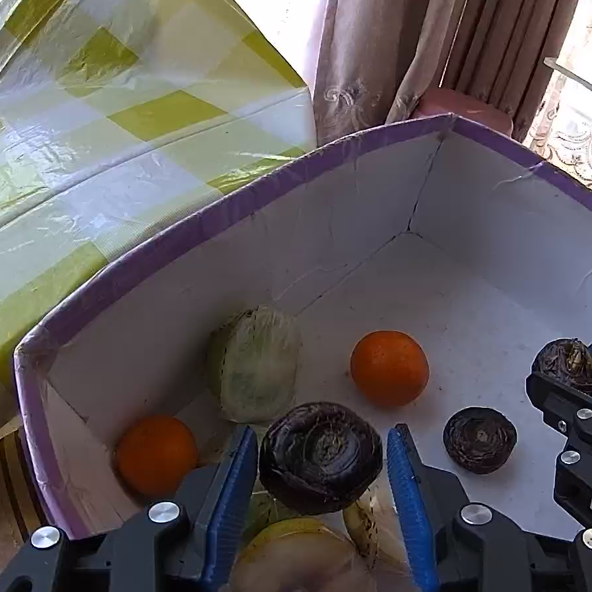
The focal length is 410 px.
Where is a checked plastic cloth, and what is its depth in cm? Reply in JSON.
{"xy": [17, 123], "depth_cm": 18.7}
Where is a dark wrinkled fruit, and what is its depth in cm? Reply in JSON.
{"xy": [321, 454], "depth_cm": 11.6}
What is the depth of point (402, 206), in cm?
30.3
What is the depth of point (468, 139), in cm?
25.8
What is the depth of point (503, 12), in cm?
92.4
